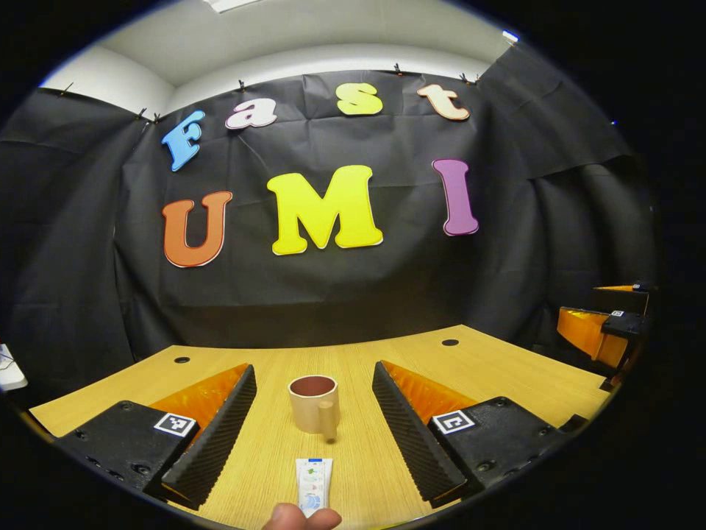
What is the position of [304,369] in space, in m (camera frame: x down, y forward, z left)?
(0.293, 0.516, 0.112)

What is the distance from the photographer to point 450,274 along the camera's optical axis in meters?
0.746

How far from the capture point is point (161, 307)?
622mm

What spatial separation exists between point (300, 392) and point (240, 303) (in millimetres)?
469

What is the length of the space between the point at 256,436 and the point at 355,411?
0.575 ft

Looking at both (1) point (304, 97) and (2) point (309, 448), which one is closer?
(2) point (309, 448)

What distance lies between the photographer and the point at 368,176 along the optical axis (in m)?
0.740

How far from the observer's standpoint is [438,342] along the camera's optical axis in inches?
24.47

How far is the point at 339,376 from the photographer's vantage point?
476 mm

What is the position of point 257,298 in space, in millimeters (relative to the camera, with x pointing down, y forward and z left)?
(120, 686, 299)

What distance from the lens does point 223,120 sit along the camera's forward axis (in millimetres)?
689

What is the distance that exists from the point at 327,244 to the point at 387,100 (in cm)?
78.3

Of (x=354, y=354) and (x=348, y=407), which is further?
(x=354, y=354)

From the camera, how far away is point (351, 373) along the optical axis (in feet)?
1.589

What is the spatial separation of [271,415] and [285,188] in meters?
0.711

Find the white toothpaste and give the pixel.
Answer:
(314, 483)

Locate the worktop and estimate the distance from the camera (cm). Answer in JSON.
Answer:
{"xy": [496, 369], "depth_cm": 40.3}

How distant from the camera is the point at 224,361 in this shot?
530 millimetres

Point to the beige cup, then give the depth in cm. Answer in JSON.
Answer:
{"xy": [314, 403], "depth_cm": 26.2}

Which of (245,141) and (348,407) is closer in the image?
(348,407)
